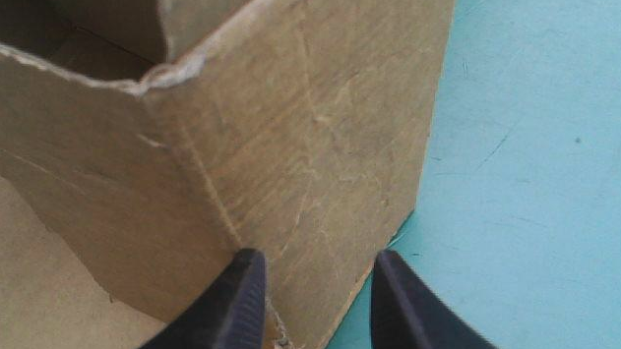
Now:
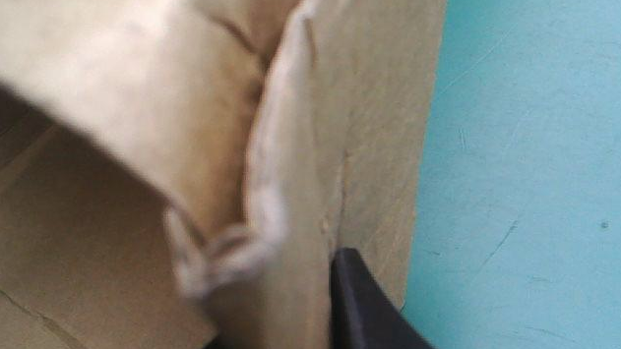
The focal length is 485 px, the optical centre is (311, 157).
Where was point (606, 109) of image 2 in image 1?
[583, 46]
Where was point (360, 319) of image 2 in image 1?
on the gripper
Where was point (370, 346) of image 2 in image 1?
on the gripper
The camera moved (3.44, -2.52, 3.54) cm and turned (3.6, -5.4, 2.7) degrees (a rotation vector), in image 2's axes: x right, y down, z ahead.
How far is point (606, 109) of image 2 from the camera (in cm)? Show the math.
Same point in image 1: (583, 46)
Lens distortion: small
Without the rotation = (583, 46) rotated by (-3.6, 5.4, -2.7) degrees = (637, 58)
Disparity in y = 58 − 109 = -51 px
Pixels from centre = 58 − 157 = -99 px
Depth = (focal length × move down − pixels from centre × move ahead) ÷ disparity = (485 × (-2.52) − (-99) × 3.54) ÷ (-51) = (-1222.2 − (-350.46)) ÷ (-51) = -871.74 ÷ (-51) = 17.1 cm
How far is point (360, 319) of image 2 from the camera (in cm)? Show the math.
Same point in image 1: it moves with the camera, so can't triangulate
Depth by eye ≈ 8.6 cm
